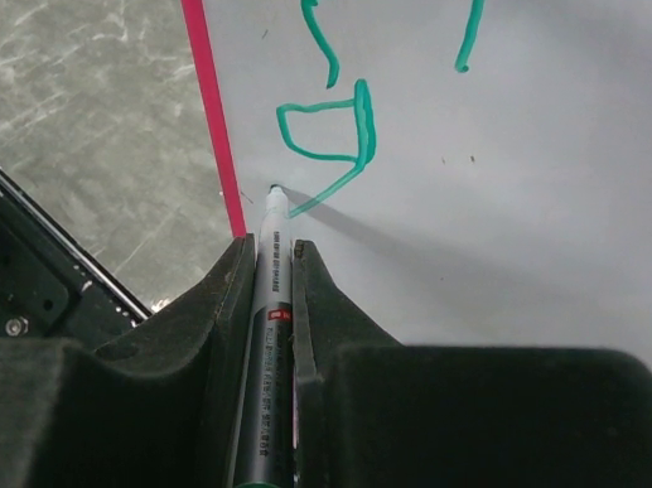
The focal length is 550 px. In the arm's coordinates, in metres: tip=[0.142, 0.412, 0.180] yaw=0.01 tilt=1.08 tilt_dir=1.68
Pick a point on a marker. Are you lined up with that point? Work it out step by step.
Marker: at (261, 453)
Going straight down, the gripper lands at: (275, 251)
Offset right in the image ≈ 0.012 m, ignoring height (the point only appears left of the landing spot because of the viewpoint)
Offset up in the image ≈ -0.036 m
Image right, in the arm's axes = (cos(yaw), sin(yaw)) = (cos(0.01), sin(0.01)) = (1.000, 0.010)
Image up, in the arm's axes = (-sin(yaw), cos(yaw)) = (-0.010, 1.000)
Move = offset right × image right + offset up × image up = 0.012 × (1.000, 0.010) + (-0.036) × (-0.010, 1.000) = (0.012, -0.036) m
New position = tip + move = (0.142, 0.412) + (0.012, -0.036) = (0.154, 0.376) m
Length of the move = √(0.012² + (-0.036)²) = 0.038 m
Lined up (within 0.02 m)? 0.038 ≥ 0.02, so no
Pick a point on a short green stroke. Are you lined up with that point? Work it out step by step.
Short green stroke: at (358, 159)
Going straight down, the gripper lands at: (275, 251)
Offset right in the image ≈ 0.020 m
Offset up in the image ≈ 0.032 m
Image right, in the arm's axes = (cos(yaw), sin(yaw)) = (cos(0.01), sin(0.01)) = (1.000, 0.010)
Image up, in the arm's axes = (-sin(yaw), cos(yaw)) = (-0.010, 1.000)
Move = offset right × image right + offset up × image up = 0.020 × (1.000, 0.010) + 0.032 × (-0.010, 1.000) = (0.020, 0.032) m
New position = tip + move = (0.142, 0.412) + (0.020, 0.032) = (0.162, 0.444) m
Length of the move = √(0.020² + 0.032²) = 0.038 m
Lined up (within 0.02 m)? 0.038 ≥ 0.02, so no
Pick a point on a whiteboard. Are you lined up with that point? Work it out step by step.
Whiteboard: at (555, 37)
Going straight down, the gripper lands at: (275, 251)
Offset right in the image ≈ 0.074 m
Offset up in the image ≈ 0.052 m
Image right, in the arm's axes = (cos(yaw), sin(yaw)) = (cos(0.01), sin(0.01)) = (1.000, 0.010)
Image up, in the arm's axes = (-sin(yaw), cos(yaw)) = (-0.010, 1.000)
Move = offset right × image right + offset up × image up = 0.074 × (1.000, 0.010) + 0.052 × (-0.010, 1.000) = (0.073, 0.053) m
New position = tip + move = (0.142, 0.412) + (0.073, 0.053) = (0.215, 0.465) m
Length of the move = √(0.073² + 0.053²) = 0.090 m
Lined up (within 0.02 m)? 0.090 ≥ 0.02, so no
